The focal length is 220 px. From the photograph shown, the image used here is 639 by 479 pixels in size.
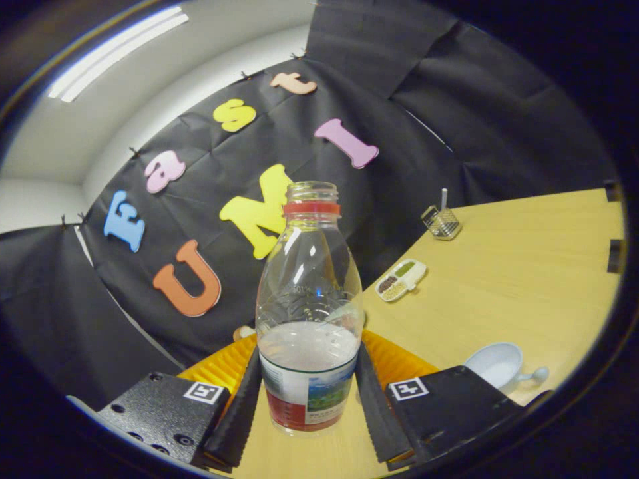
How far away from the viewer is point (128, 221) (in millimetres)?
768

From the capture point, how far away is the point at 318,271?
0.325 ft

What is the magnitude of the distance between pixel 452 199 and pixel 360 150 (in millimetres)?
532

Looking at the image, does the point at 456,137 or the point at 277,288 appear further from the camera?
the point at 456,137

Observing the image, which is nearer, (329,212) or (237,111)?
(329,212)

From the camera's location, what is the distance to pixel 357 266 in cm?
85.4

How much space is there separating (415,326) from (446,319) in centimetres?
7.1

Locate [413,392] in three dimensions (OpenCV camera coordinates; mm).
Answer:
(38, 68, 58)

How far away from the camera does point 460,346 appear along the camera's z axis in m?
0.236

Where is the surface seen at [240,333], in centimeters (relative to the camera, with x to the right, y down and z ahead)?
(-23.2, 32.2, 56.3)

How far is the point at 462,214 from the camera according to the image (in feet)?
2.066

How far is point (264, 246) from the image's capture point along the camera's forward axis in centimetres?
82.6

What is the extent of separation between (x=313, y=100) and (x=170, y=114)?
88.2 centimetres

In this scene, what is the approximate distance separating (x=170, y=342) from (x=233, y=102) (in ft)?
4.685

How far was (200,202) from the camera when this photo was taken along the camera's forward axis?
0.819m

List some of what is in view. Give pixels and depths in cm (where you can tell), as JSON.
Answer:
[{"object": "light wooden table", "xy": [512, 279]}, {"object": "small handle", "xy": [538, 375]}, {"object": "clear plastic bottle", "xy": [309, 313]}, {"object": "wire basket", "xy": [440, 223]}, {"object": "orange ribbed round mat", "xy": [399, 359], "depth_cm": 9.4}]

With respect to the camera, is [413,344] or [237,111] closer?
[413,344]

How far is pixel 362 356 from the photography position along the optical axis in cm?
10.2
